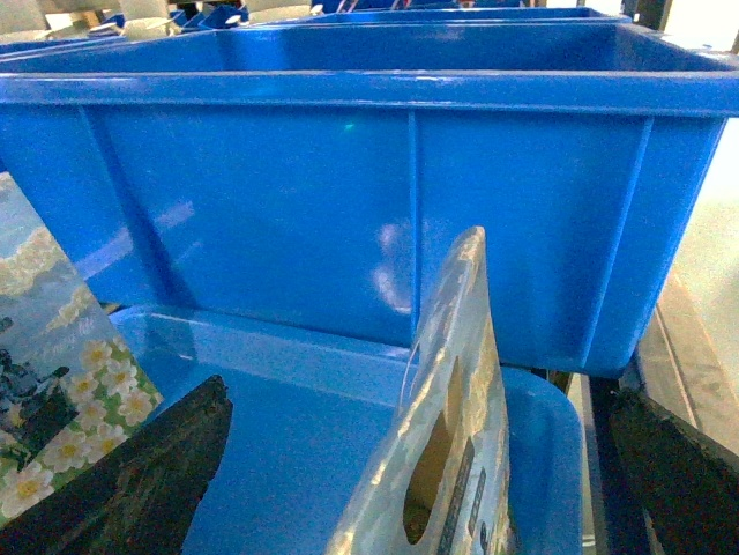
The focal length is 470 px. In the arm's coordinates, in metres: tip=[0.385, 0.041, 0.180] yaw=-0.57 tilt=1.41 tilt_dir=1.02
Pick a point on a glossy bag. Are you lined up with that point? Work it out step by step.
Glossy bag: at (445, 416)
Where the gripper would land if lowered vertically: (418, 392)
Gap right in the picture ~ 0.006 m
Gap up in the picture ~ -0.001 m
Picture right, in the arm's axes = (cos(yaw), sin(yaw)) = (cos(-0.57), sin(-0.57)) = (0.842, -0.540)
Picture up, in the arm's axes = (-sin(yaw), cos(yaw)) = (0.540, 0.842)
Move = gap right * picture right + gap up * picture up = 0.006 * (0.842, -0.540) + (-0.001) * (0.540, 0.842) = (0.005, -0.004) m
Target = tip + move = (0.385, 0.041) + (0.005, -0.004) = (0.390, 0.037) m
Distance to move = sqrt(0.005**2 + (-0.004)**2) = 0.006 m
Lined up (within 0.02 m)? 0.006 < 0.02, so yes
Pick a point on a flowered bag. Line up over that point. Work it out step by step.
Flowered bag: at (64, 383)
Where the gripper would land if lowered vertically: (418, 392)
Gap right in the picture ~ -0.193 m
Gap up in the picture ~ 0.093 m
Picture right, in the arm's axes = (cos(yaw), sin(yaw)) = (cos(-0.57), sin(-0.57)) = (0.842, -0.540)
Picture up, in the arm's axes = (-sin(yaw), cos(yaw)) = (0.540, 0.842)
Move = gap right * picture right + gap up * picture up = -0.193 * (0.842, -0.540) + 0.093 * (0.540, 0.842) = (-0.112, 0.183) m
Target = tip + move = (0.385, 0.041) + (-0.112, 0.183) = (0.273, 0.224) m
Distance to move = sqrt((-0.112)**2 + 0.183**2) = 0.215 m
Lined up already (within 0.02 m)? 0.215 >= 0.02, so no
